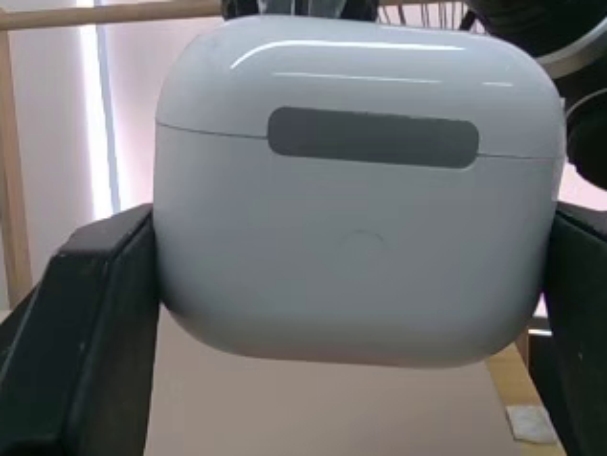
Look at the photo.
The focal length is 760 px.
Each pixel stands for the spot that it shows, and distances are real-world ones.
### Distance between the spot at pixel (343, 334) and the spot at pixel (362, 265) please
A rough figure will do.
1cm

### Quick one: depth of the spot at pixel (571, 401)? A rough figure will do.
9cm

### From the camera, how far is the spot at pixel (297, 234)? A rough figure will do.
9cm

